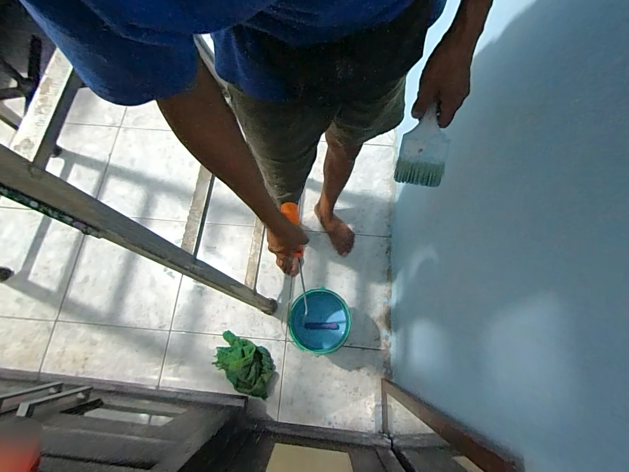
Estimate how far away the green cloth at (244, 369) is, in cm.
97.8
